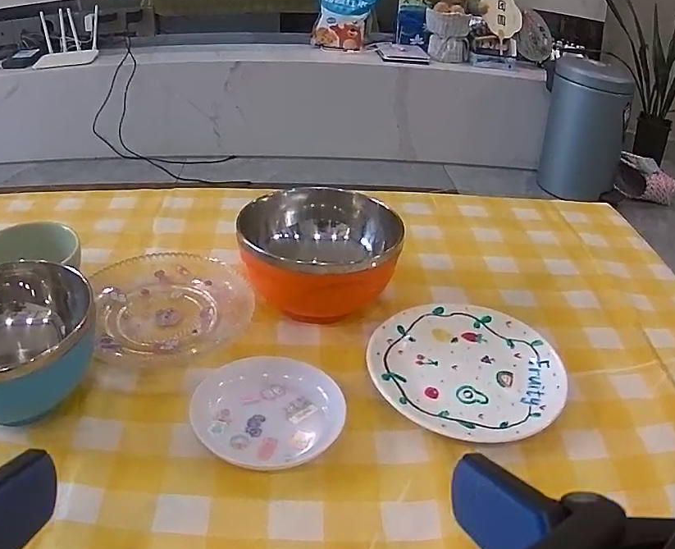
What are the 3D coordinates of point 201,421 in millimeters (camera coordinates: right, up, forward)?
(-83, -90, 364)

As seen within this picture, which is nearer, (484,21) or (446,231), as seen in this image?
(446,231)

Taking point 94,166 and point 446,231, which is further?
point 94,166

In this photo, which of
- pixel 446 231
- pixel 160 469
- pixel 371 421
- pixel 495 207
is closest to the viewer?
pixel 160 469

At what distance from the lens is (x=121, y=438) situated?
0.355 meters

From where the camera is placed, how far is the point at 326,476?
0.347m

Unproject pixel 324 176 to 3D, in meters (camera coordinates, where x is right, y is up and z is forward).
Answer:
(-0.034, 0.274, 1.718)

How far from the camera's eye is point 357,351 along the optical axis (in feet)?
1.468

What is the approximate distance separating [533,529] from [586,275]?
1.692 ft

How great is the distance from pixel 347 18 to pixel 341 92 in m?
0.278

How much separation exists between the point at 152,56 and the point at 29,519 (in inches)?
71.65

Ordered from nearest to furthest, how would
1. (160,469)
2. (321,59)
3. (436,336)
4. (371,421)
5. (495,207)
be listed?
1. (160,469)
2. (371,421)
3. (436,336)
4. (495,207)
5. (321,59)

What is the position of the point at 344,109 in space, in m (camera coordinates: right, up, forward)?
(0.026, 0.480, 1.756)

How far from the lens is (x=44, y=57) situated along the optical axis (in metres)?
1.696

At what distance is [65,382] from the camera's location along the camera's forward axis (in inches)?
13.46

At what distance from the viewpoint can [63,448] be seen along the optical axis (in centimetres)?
34.2

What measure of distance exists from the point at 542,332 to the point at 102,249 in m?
0.401

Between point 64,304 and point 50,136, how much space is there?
5.141ft

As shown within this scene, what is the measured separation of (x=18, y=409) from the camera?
0.328 meters

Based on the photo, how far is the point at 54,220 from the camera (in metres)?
0.598

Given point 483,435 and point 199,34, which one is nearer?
point 483,435

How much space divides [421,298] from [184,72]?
139.2 centimetres

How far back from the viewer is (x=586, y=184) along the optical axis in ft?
5.513
